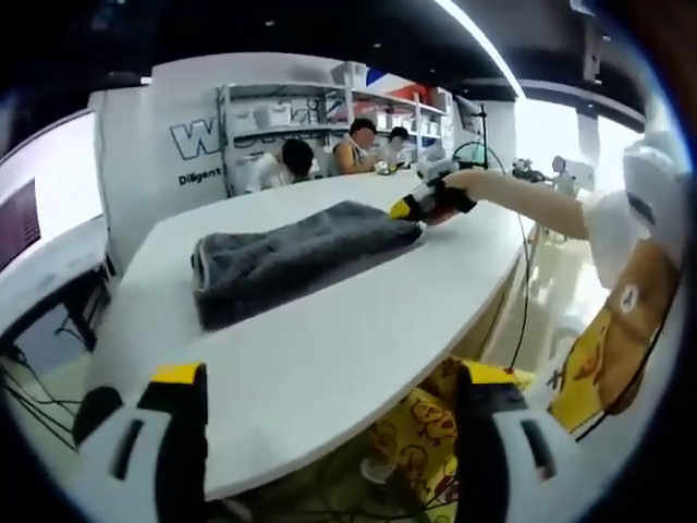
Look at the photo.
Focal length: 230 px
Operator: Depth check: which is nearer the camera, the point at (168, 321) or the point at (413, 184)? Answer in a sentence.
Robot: That's the point at (168, 321).
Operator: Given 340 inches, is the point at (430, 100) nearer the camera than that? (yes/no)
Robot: Yes.
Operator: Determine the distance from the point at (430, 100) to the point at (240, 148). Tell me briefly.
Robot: roughly 187.8 inches
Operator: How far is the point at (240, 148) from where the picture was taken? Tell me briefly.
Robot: 89.7 inches from the camera.
